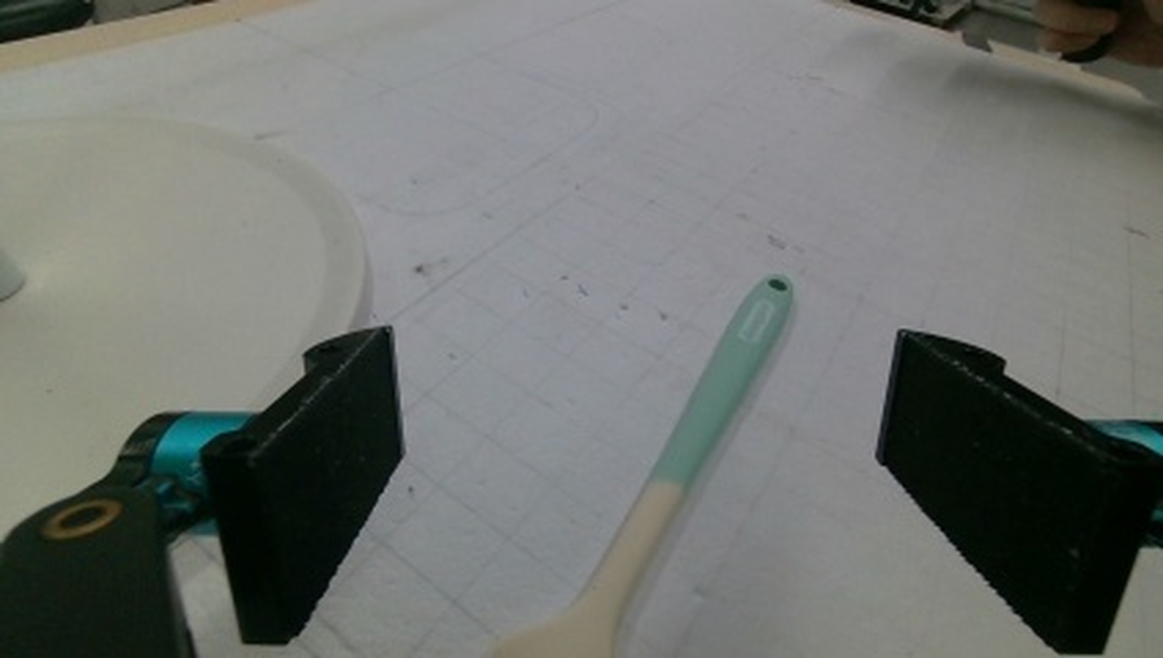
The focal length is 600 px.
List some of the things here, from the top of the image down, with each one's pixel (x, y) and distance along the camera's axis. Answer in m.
- white round plate: [168, 267], 0.187 m
- green and beige spatula: [588, 629], 0.135 m

